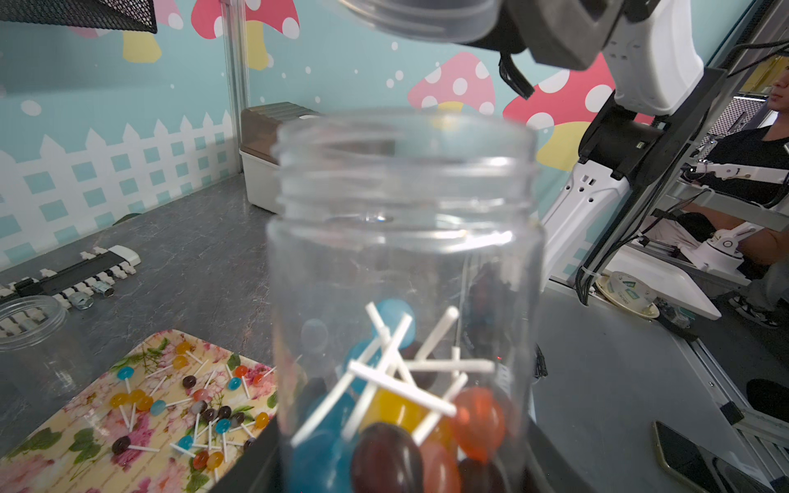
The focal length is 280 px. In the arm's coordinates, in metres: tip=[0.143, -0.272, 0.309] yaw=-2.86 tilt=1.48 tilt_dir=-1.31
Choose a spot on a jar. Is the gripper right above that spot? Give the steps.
Jar: pixel (406, 264)
Where the gripper would land: (398, 394)
Gap right in the image ≈ -0.010 m, ignoring height (the point only appears right of the landing spot because of the viewpoint)
Gap up in the image ≈ -0.007 m, ignoring height (the point only appears above the landing spot because of the viewpoint)
Image right, in the arm's axes = (cos(yaw), sin(yaw)) = (cos(-2.86), sin(-2.86)) = (-0.961, -0.278)
Image up, in the arm's axes = (-sin(yaw), cos(yaw)) = (0.278, -0.961)
Move = gap right * image right + gap up * image up = -0.010 * (-0.961, -0.278) + (-0.007) * (0.278, -0.961) = (0.008, 0.010) m
Target = tip + move = (0.143, -0.272) + (0.008, 0.010) = (0.151, -0.262) m
Distance to move = sqrt(0.008^2 + 0.010^2) = 0.013 m
Lined up (within 0.02 m)? 0.013 < 0.02, so yes
